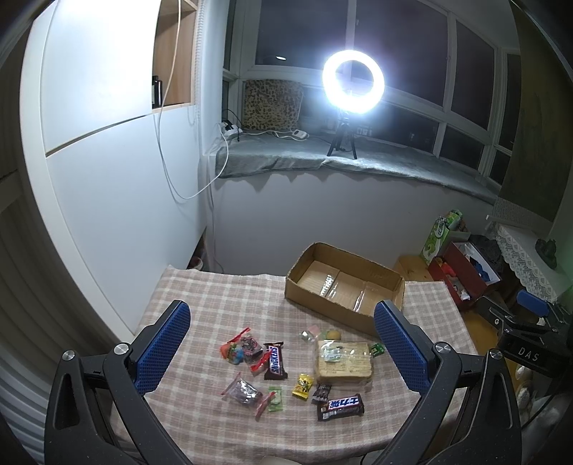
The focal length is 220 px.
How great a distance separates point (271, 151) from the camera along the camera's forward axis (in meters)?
0.801

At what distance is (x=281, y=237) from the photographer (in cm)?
98.4

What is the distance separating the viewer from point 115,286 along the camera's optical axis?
12.56 inches

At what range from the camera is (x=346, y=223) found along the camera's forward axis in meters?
0.937

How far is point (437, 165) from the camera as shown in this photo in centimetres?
113.6

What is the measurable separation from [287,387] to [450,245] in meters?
0.982

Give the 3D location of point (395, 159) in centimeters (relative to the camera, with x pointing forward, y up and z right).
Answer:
(97.2, 39.9, 57.8)

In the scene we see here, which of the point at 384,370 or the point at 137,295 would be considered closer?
the point at 384,370

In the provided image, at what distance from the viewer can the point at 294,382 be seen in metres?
0.334

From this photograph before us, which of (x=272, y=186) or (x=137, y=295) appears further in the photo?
(x=272, y=186)

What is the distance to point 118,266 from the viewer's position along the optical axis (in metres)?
0.333

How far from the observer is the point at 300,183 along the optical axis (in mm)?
832

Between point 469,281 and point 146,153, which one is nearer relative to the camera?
point 146,153

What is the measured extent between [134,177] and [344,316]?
523mm

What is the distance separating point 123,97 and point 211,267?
3.017ft

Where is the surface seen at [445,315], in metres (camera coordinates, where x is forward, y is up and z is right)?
(0.450, -0.211, 0.440)

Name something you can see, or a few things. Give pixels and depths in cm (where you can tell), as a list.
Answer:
- checked tablecloth [215,293]: 48.8 cm
- ring light [353,82]
- empty cardboard box [380,277]: 52.4 cm
- wrapped biscuit pack [346,361]: 34.1 cm

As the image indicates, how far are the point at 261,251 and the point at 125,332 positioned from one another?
0.741m
